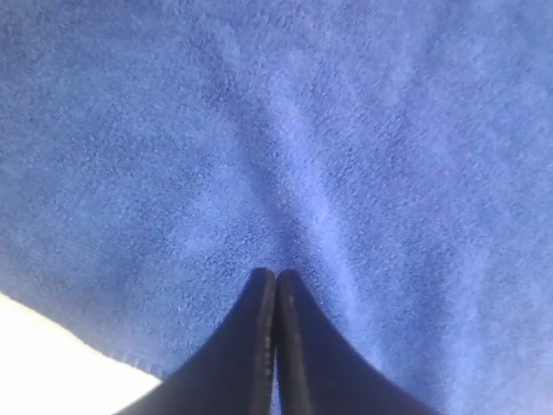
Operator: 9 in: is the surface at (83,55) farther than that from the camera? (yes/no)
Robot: no
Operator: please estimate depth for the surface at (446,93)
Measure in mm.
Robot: around 147 mm
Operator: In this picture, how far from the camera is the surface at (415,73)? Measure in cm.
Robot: around 14.6 cm
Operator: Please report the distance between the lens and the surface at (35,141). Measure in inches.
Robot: around 5.7 in
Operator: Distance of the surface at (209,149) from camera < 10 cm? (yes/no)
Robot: no
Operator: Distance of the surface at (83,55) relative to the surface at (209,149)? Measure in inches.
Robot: around 2.0 in
